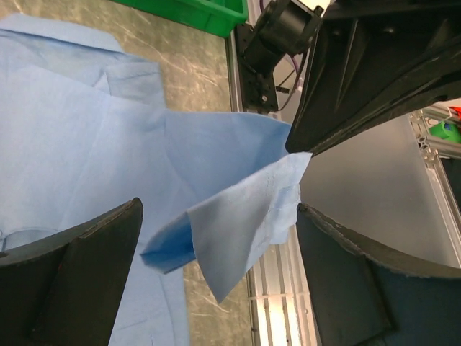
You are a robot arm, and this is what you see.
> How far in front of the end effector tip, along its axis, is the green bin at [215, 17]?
43.2 centimeters
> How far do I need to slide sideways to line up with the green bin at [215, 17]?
left by 2.5 centimeters
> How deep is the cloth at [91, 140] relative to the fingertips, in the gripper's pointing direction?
17.2 centimeters
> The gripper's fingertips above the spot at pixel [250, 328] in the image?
yes
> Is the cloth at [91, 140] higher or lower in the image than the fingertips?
higher
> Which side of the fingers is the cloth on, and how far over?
left by 16.8 centimeters
